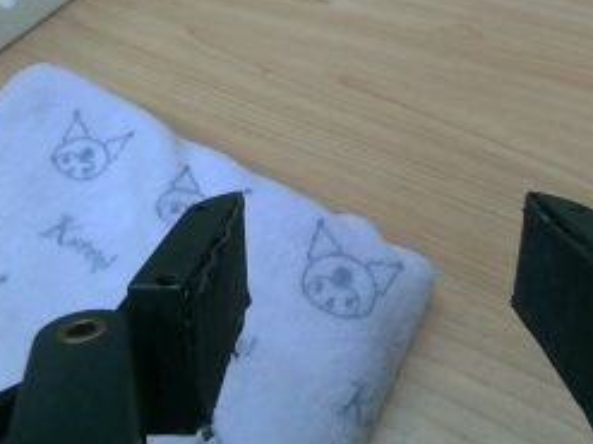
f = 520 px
<question>Given the spot at (x=85, y=442) and the spot at (x=169, y=154), return the one closer to the camera.</question>
<answer>The spot at (x=85, y=442)</answer>
<question>Given the spot at (x=238, y=18) and the spot at (x=555, y=346), return the one closer to the camera.</question>
<answer>The spot at (x=555, y=346)</answer>
<question>Given the spot at (x=190, y=258) and the spot at (x=476, y=66), return the one closer to the camera.</question>
<answer>The spot at (x=190, y=258)</answer>
<question>i need the depth for the spot at (x=262, y=205)
(in metres)</question>
<answer>0.158 m</answer>
<question>How far is the spot at (x=85, y=442) away from the spot at (x=476, y=66), in metres?</question>
<answer>0.226 m</answer>
<question>how far is it the spot at (x=238, y=18) to the spot at (x=262, y=205)
(in metres)</question>
<answer>0.151 m</answer>
